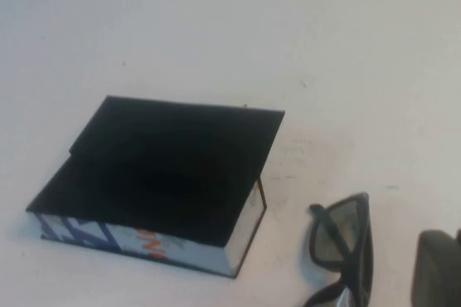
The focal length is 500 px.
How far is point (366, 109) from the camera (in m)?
0.44
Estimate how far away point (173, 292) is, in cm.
34.1
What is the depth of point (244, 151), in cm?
36.9
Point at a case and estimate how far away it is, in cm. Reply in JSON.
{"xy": [162, 178], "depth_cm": 36.4}
